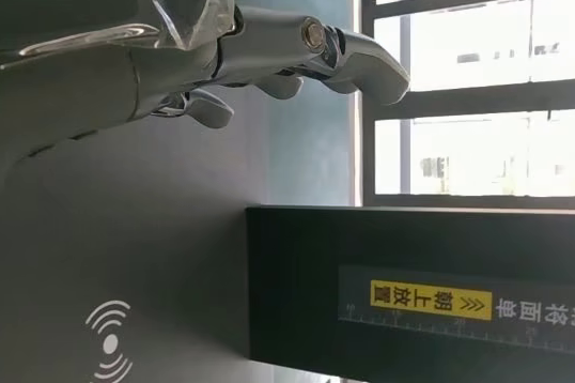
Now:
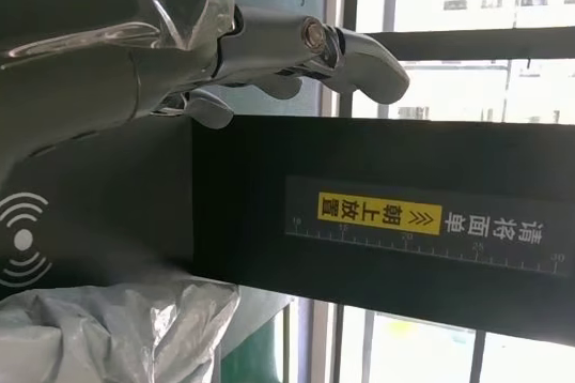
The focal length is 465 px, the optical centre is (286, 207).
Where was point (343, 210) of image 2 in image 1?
[395, 296]
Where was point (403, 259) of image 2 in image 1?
[457, 343]
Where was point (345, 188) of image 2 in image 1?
[396, 276]
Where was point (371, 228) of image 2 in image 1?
[423, 314]
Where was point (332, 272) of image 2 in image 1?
[388, 356]
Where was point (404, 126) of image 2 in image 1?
[449, 218]
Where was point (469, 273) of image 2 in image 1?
[524, 357]
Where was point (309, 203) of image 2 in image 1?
[362, 291]
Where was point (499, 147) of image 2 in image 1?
[543, 236]
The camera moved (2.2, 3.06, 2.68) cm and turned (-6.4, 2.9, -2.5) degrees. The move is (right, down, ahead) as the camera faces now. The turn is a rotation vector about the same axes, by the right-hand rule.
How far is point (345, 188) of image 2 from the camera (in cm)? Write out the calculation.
Match in image 1: (396, 276)
Lens distortion: small
Corrected for the turn = (396, 276) rotated by (6.4, -2.9, 2.5) degrees = (368, 227)
Parallax in y = 227 - 188 = 39 px
Pixels from centre = 227 - 207 = 20 px
Depth = (focal length * move down - pixels from centre * move ahead) / parallax = (465 * 3.06 - 20 * 2.68) / 39 = (1422.9 - 53.6) / 39 = 1369.3 / 39 = 35.1 cm
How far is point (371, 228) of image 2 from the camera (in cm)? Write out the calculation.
Match in image 1: (423, 314)
Lens distortion: small
Corrected for the turn = (423, 314) rotated by (6.4, -2.9, 2.5) degrees = (392, 265)
Parallax in y = 265 - 228 = 37 px
Pixels from centre = 265 - 207 = 58 px
Depth = (focal length * move down - pixels from centre * move ahead) / parallax = (465 * 3.06 - 58 * 2.68) / 37 = (1422.9 - 155.44) / 37 = 1267.46 / 37 = 34.3 cm
